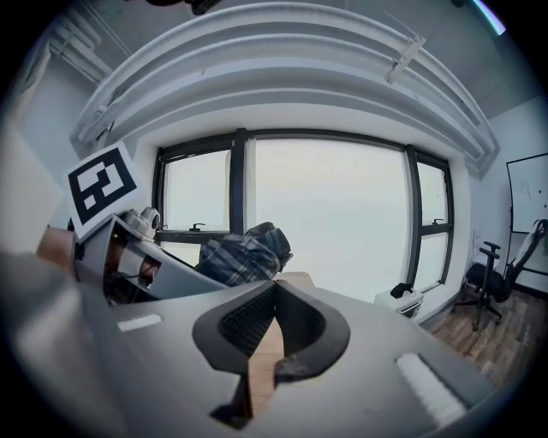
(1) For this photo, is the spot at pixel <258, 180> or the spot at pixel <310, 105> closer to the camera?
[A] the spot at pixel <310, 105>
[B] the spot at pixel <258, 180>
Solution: [A] the spot at pixel <310, 105>
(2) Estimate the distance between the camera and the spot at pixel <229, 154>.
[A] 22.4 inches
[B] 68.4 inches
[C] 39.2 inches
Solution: [C] 39.2 inches
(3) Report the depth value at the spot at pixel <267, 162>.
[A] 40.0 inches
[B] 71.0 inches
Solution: [A] 40.0 inches
